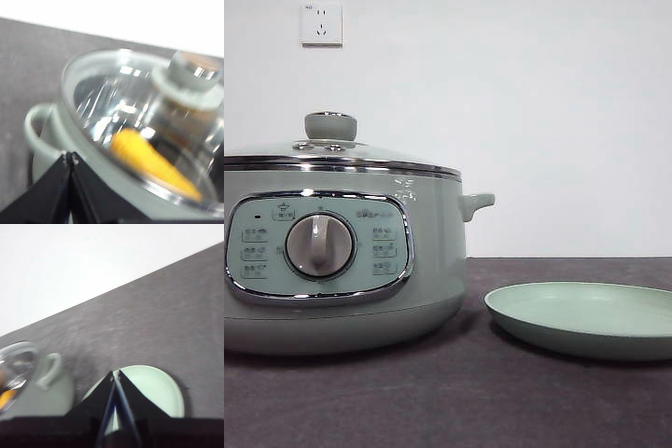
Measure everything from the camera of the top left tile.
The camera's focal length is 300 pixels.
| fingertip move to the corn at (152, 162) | 9 cm to the right; 10 cm down; 16 cm forward |
